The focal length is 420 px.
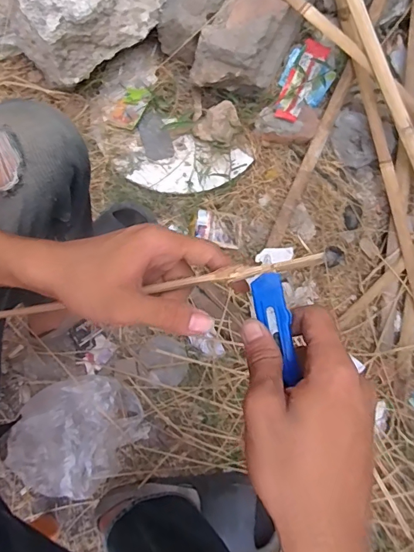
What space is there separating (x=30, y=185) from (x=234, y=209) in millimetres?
559

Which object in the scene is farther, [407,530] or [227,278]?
[407,530]

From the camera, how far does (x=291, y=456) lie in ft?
0.81

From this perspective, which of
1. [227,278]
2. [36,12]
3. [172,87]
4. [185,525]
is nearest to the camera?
[227,278]

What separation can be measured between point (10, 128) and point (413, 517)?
84.9 cm

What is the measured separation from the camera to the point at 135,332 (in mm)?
833

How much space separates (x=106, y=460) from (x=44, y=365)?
0.21 meters

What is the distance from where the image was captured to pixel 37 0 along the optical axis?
2.254 feet

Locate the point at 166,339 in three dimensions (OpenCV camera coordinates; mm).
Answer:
(-79, 121, 826)

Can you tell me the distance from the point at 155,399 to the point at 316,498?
1.919ft

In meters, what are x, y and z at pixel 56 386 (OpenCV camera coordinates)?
(-0.269, 0.194, 0.752)

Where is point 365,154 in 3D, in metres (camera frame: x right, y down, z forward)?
(0.325, -0.252, 0.890)

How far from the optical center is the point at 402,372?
81.6cm

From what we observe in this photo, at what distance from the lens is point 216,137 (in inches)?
34.34

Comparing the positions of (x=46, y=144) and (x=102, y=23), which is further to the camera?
(x=102, y=23)

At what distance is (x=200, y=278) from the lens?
1.062ft

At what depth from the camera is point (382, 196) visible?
0.89 metres

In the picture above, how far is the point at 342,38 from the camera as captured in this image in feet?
2.64

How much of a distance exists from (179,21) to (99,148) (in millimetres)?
293

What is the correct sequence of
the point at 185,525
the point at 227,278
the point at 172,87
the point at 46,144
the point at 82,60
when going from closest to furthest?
1. the point at 227,278
2. the point at 46,144
3. the point at 185,525
4. the point at 82,60
5. the point at 172,87

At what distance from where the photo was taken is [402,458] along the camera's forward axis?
780mm

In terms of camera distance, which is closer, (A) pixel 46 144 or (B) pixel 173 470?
(A) pixel 46 144

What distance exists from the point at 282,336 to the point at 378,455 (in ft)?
1.95
